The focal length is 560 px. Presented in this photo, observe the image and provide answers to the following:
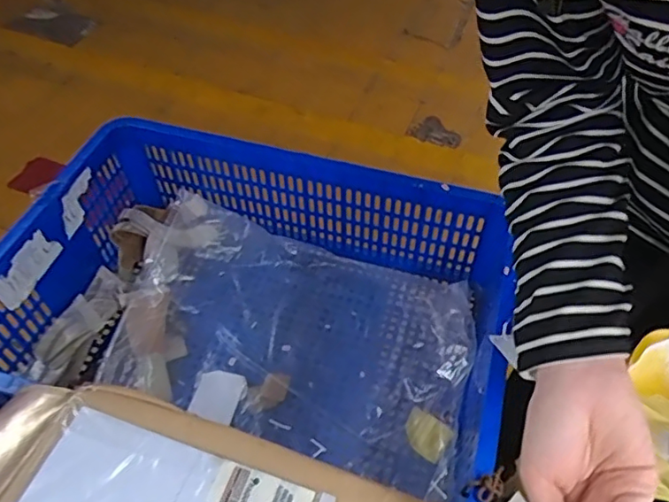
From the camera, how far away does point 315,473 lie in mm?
448

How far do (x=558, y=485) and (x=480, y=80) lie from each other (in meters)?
1.785

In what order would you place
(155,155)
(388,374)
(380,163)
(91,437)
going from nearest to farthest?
(91,437)
(388,374)
(155,155)
(380,163)

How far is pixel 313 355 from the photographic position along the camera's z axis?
2.569 ft

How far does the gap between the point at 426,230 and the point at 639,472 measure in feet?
1.658

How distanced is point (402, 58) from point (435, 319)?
150.0 centimetres

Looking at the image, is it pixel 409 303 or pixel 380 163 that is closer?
pixel 409 303

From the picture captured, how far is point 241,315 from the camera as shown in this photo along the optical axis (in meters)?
0.823

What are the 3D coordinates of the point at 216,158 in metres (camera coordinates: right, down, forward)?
(-0.171, -0.134, 0.824)

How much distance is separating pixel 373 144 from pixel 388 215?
104.1cm

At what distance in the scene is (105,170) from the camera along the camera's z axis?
83.4 centimetres

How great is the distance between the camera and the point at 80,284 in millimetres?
831

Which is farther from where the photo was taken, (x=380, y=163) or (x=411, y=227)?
(x=380, y=163)

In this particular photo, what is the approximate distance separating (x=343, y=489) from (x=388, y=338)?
14.54 inches

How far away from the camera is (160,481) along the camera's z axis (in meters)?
0.447

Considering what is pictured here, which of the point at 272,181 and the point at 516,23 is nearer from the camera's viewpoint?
the point at 516,23

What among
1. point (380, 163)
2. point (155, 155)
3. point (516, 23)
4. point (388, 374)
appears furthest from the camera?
point (380, 163)

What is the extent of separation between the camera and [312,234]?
2.933 ft

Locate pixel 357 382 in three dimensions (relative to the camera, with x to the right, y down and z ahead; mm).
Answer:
(32, 176, 755)

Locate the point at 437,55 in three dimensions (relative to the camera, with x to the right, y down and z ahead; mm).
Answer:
(378, -716, 2035)

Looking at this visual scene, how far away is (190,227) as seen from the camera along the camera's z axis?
873mm

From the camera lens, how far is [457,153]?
175.8cm

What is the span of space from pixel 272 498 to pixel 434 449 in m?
0.311
